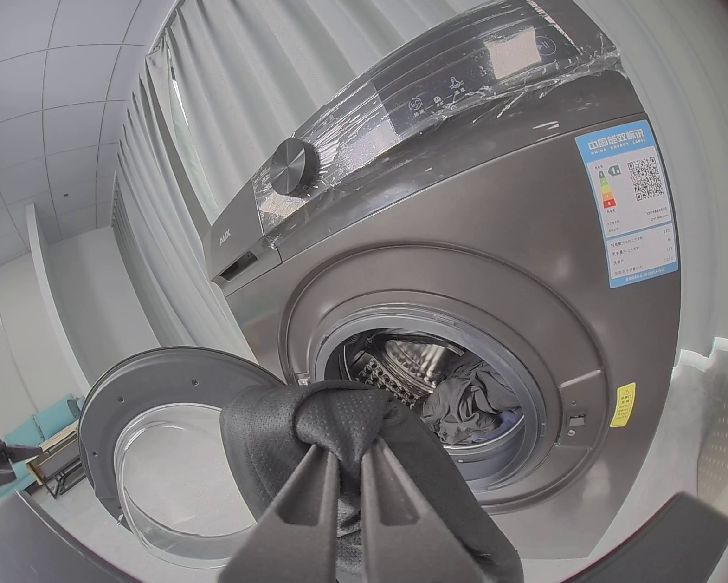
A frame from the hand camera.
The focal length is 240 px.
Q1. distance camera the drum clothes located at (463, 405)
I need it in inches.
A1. Approx. 15.1 inches.

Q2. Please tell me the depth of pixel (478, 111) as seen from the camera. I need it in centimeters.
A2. Approx. 13.7 centimeters.

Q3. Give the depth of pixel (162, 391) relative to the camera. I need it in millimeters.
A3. Approx. 270 millimeters.

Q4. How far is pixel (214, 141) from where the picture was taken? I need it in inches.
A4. Approx. 39.6 inches.

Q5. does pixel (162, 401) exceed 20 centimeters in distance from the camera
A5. Yes.

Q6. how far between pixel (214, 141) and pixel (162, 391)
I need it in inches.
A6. Approx. 50.6 inches.

